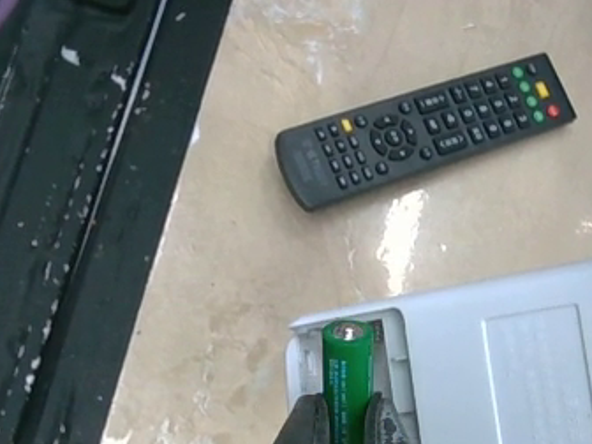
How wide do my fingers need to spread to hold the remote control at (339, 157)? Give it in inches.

1.8 inches

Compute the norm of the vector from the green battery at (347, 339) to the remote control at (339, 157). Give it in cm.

26.1 centimeters

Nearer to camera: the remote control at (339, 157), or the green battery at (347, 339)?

the green battery

